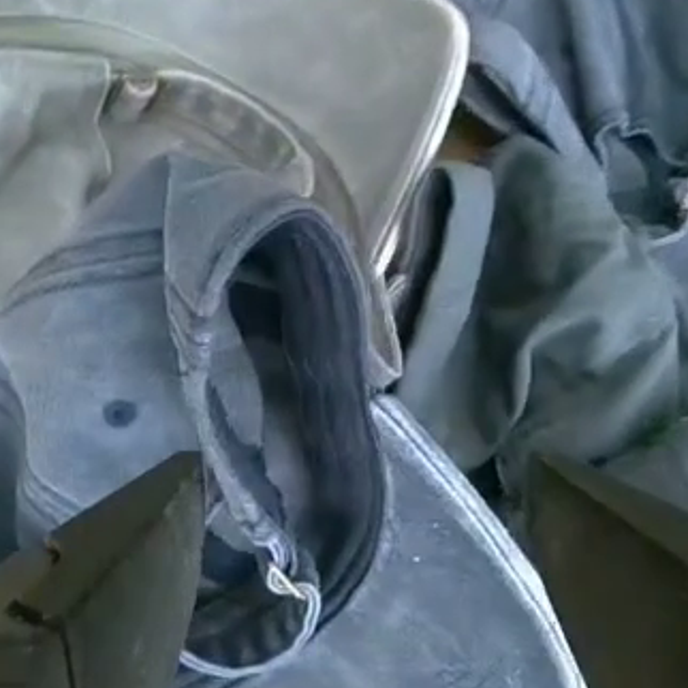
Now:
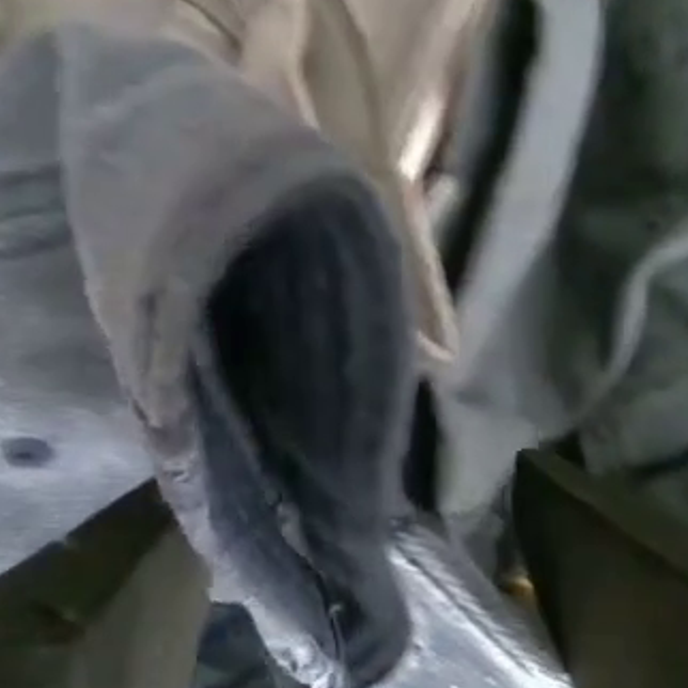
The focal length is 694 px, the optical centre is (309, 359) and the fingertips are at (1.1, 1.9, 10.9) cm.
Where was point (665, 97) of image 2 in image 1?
[538, 239]
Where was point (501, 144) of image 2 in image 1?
[434, 257]
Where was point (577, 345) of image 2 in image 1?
[490, 398]
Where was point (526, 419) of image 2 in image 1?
[459, 449]
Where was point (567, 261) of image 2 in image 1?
[482, 342]
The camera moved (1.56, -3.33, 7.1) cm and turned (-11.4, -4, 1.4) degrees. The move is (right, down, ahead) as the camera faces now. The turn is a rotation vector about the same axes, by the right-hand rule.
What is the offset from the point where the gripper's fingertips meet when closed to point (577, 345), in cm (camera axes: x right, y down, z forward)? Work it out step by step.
Same point in image 1: (490, 398)
Lens distortion: small
Without the rotation = (490, 398) rotated by (11.4, 4, -1.4) degrees = (544, 253)
Parallax in y = 253 - 345 = -92 px
Pixels from centre = 253 - 359 = -106 px
Depth = (focal length * move down - pixels from centre * move ahead) / parallax = (694 * (-3.33) - (-106) * 7.1) / (-92) = (-2311.02 - (-752.6)) / (-92) = -1558.42 / (-92) = 16.9 cm
Right of the camera = (x - centre x) * depth / focal length = (577 - 309) * 16.9 / 694 = 6.5 cm
Down from the camera = (y - centre y) * depth / focal length = (345 - 359) * 16.9 / 694 = -0.3 cm
From the fingertips = (right, down, depth) - fingertips = (6.5, -0.3, 16.9) - (1.1, 1.9, 10.9) = (5.4, -2.2, 6.0) cm
Between the fingers? no
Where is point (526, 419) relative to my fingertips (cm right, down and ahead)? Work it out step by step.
Same point in image 1: (459, 449)
Lens distortion: small
Without the rotation = (459, 449) rotated by (11.4, 4, -1.4) degrees = (510, 306)
Parallax in y = 306 - 419 = -113 px
Pixels from centre = 306 - 359 = -53 px
Depth = (focal length * move down - pixels from centre * move ahead) / parallax = (694 * (-3.33) - (-53) * 7.1) / (-113) = (-2311.02 - (-376.3)) / (-113) = -1934.72 / (-113) = 17.1 cm
Right of the camera = (x - centre x) * depth / focal length = (526 - 309) * 17.1 / 694 = 5.3 cm
Down from the camera = (y - centre y) * depth / focal length = (419 - 359) * 17.1 / 694 = 1.5 cm
From the fingertips = (right, down, depth) - fingertips = (5.3, 1.5, 17.1) - (1.1, 1.9, 10.9) = (4.2, -0.4, 6.2) cm
Between the fingers? no
